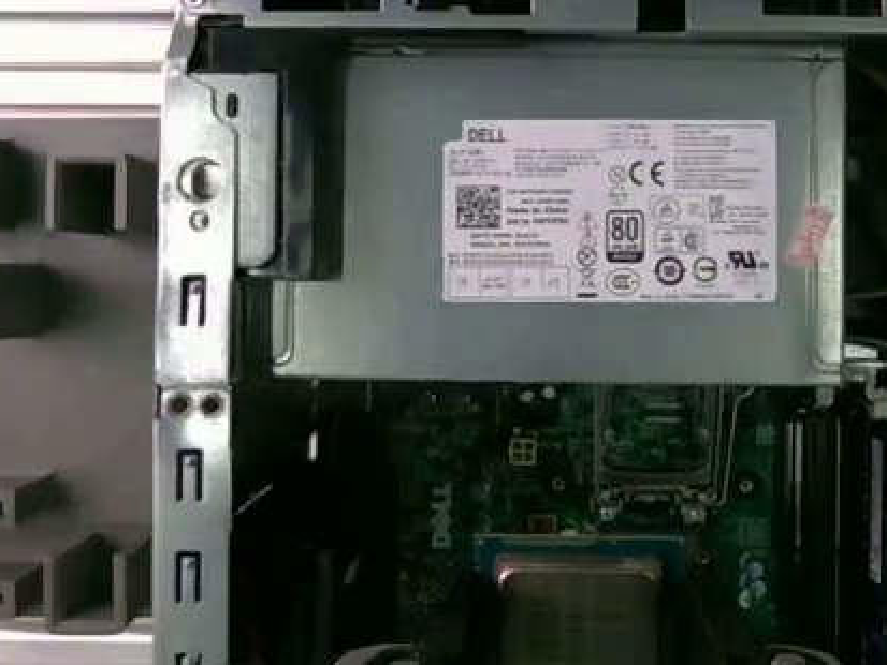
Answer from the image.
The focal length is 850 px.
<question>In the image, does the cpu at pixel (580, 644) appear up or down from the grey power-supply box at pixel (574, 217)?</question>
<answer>down</answer>
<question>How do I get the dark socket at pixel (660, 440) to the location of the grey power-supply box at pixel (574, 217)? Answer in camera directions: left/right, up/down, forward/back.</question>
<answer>left by 42 millimetres; up by 81 millimetres; back by 141 millimetres</answer>
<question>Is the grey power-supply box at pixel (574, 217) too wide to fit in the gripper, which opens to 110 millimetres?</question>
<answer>no</answer>
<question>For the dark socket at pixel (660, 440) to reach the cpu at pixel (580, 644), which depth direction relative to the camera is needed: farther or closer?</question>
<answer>closer</answer>
